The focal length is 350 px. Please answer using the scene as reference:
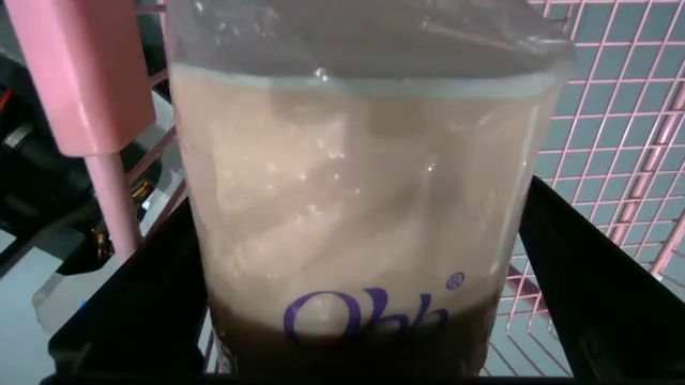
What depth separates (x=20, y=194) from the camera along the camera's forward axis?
0.628m

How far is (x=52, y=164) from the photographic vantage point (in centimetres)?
63.3

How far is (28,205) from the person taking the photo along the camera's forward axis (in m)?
0.639

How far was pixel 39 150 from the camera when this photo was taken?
0.619 metres

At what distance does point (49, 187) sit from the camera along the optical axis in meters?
0.643

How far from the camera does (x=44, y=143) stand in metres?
0.618
